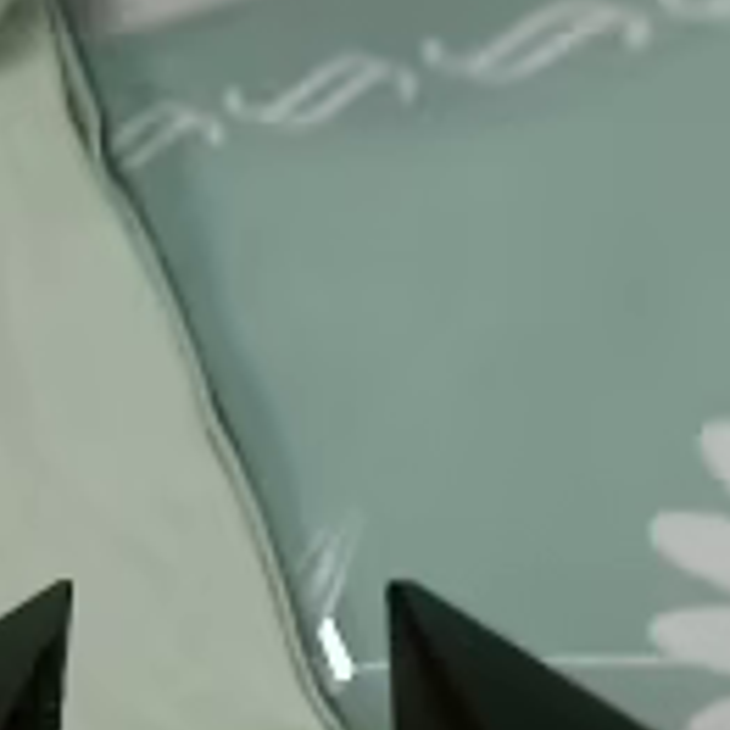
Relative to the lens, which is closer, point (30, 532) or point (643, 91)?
point (643, 91)

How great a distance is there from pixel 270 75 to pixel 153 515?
0.342 feet

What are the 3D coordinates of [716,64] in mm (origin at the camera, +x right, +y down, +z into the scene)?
(52, -45, 200)

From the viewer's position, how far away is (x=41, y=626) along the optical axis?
0.168 m

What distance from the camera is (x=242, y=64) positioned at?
0.221m

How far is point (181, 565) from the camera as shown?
28.0 cm

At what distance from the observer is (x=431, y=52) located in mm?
211

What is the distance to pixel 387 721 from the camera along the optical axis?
28.1 centimetres

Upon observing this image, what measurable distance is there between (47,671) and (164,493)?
10.3 cm

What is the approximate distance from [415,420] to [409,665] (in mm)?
70

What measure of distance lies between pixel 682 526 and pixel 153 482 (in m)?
0.108

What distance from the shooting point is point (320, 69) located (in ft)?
0.714

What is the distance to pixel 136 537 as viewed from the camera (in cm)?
28.1

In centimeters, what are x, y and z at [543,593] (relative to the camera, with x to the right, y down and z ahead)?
(3.4, 4.4, 25.3)

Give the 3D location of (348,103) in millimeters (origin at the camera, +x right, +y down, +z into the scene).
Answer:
(-3, -45, 219)

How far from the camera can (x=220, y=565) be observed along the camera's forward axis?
277mm

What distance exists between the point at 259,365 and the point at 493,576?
0.203ft

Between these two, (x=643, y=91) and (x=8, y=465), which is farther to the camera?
(x=8, y=465)

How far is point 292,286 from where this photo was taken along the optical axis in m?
0.238

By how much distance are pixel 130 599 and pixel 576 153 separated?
147 mm
